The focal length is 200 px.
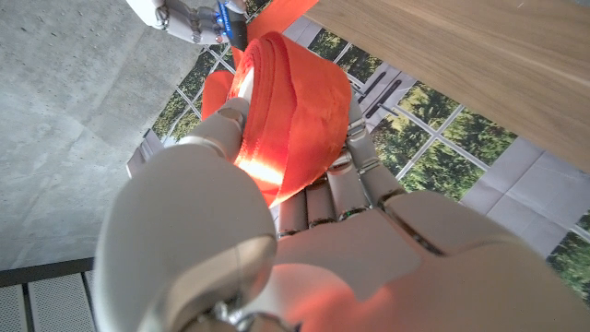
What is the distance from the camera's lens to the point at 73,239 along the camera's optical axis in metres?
1.050

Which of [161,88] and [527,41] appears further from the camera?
[161,88]

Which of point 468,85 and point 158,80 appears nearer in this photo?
point 468,85

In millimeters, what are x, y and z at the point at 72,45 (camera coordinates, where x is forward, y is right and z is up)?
(649, -691, 366)

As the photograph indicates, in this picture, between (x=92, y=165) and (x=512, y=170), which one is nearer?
(x=512, y=170)

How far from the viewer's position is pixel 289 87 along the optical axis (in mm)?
95

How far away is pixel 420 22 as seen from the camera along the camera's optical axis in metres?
0.388

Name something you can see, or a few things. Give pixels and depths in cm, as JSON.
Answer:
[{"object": "wound roll", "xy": [290, 114], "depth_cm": 9.3}]

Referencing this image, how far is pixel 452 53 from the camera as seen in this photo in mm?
389

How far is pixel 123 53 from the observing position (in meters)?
0.750

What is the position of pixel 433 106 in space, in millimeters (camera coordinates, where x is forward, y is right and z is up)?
(493, 344, 143)

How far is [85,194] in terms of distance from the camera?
3.128 ft

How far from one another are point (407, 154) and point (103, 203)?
1361 millimetres

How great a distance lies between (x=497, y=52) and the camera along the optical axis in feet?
1.083

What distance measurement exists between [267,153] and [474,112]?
0.575m

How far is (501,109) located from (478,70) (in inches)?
3.77

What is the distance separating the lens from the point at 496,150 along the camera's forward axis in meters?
0.436

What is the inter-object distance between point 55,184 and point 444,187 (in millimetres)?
1375
